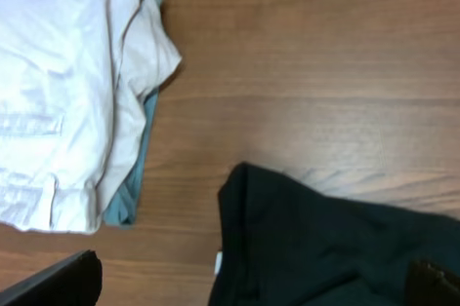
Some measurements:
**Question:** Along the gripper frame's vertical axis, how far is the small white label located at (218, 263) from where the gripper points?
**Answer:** down by 21.5 centimetres

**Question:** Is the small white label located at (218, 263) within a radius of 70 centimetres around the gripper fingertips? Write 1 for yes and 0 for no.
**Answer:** 1

